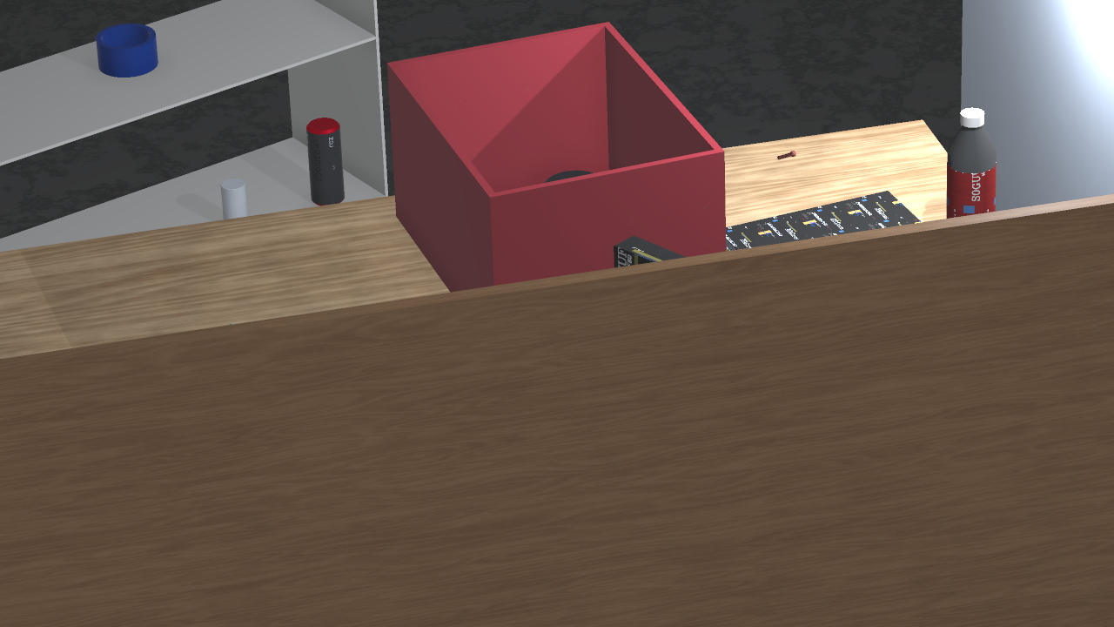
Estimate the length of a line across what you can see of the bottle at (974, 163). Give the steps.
True span ~ 6.1 cm
Opposite edges: (947, 163), (995, 163)
Span in pixels = 995 - 947 = 48 px
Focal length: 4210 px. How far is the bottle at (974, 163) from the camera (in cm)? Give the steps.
Distance from the camera = focal length * true span / span in pixels = 4210 * 6.1 / 48 = 535.0 cm
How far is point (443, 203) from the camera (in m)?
5.202
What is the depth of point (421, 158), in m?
5.259
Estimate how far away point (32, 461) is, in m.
4.455
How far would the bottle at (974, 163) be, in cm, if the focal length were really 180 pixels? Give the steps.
Distance from the camera = focal length * true span / span in pixels = 180 * 6.1 / 48 = 22.9 cm
